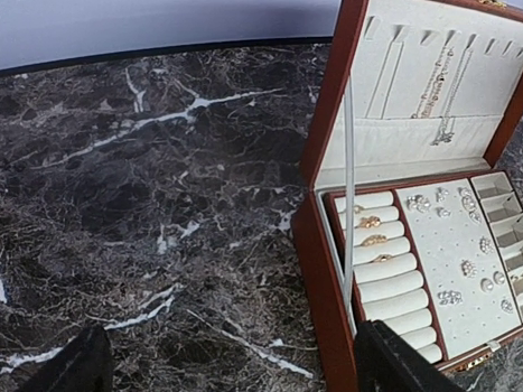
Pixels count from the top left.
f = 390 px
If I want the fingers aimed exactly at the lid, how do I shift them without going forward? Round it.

17 cm to the right, then 4 cm up

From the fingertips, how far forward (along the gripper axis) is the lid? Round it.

Approx. 21 cm

